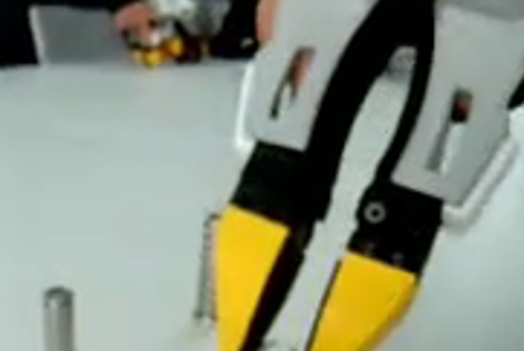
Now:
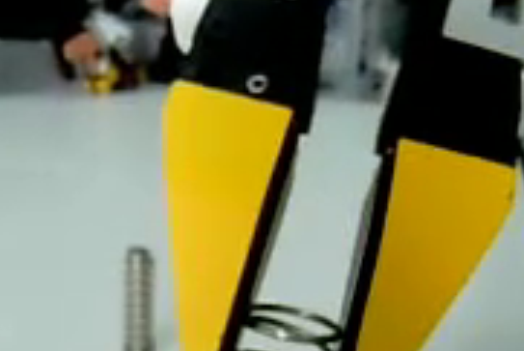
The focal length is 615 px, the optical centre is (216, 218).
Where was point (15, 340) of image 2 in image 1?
[93, 296]
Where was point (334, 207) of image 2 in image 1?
hidden
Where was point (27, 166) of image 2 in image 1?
[94, 133]
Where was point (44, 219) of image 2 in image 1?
[113, 185]
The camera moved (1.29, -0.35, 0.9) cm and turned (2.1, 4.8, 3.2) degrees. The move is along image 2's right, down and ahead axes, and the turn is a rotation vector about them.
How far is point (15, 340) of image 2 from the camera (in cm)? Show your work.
In image 1: (93, 296)
Lens distortion: too large to triangulate
Depth ≈ 32.4 cm
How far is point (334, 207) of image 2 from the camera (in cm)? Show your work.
In image 1: hidden, so can't triangulate
Depth ≈ 61.2 cm
